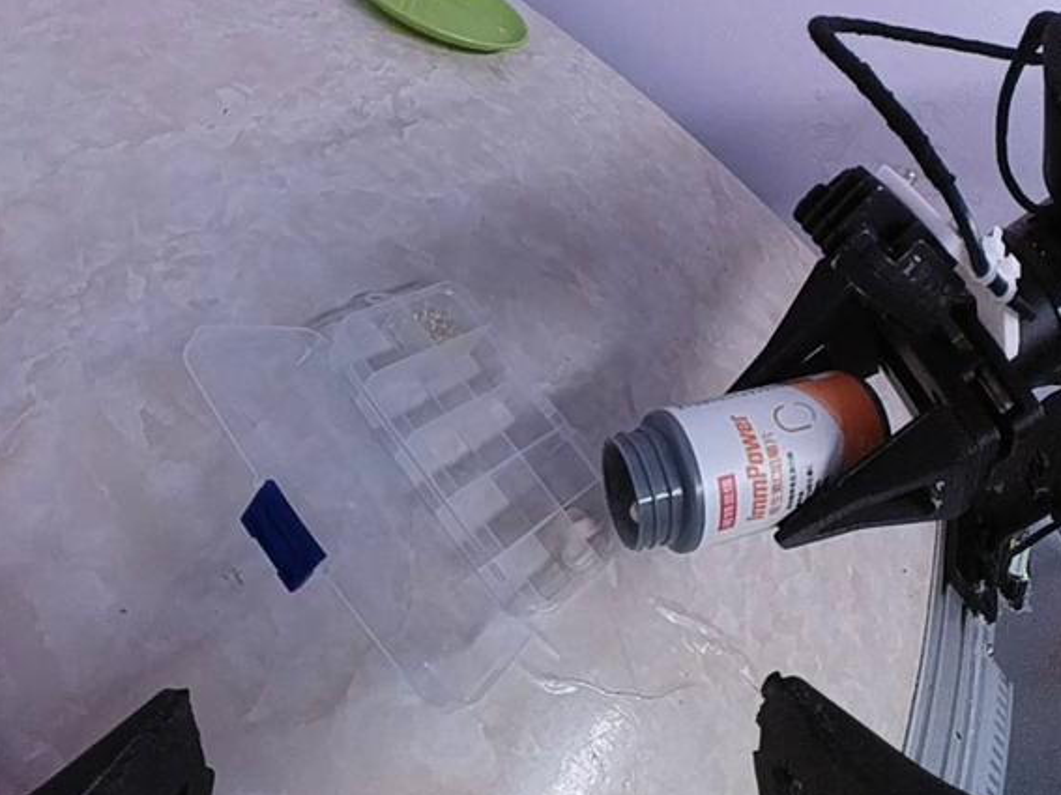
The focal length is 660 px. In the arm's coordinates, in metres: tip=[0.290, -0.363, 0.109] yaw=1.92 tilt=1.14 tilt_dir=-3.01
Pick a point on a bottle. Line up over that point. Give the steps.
Bottle: at (708, 474)
Spot straight below the gripper: (329, 769)
Error right in the image ≈ 0.098 m
Error up in the image ≈ 0.084 m
Image right, in the arm's axes = (cos(yaw), sin(yaw)) = (cos(1.92), sin(1.92)) = (-0.342, 0.940)
Image up, in the arm's axes = (-sin(yaw), cos(yaw)) = (-0.940, -0.342)
Move = error right × image right + error up × image up = 0.098 × (-0.342, 0.940) + 0.084 × (-0.940, -0.342) = (-0.112, 0.063) m
New position = tip + move = (0.290, -0.363) + (-0.112, 0.063) = (0.178, -0.300) m
Distance to move = √((-0.112)² + 0.063²) = 0.129 m
Lined up before moving (within 0.02 m)? 0.129 ≥ 0.02, so no
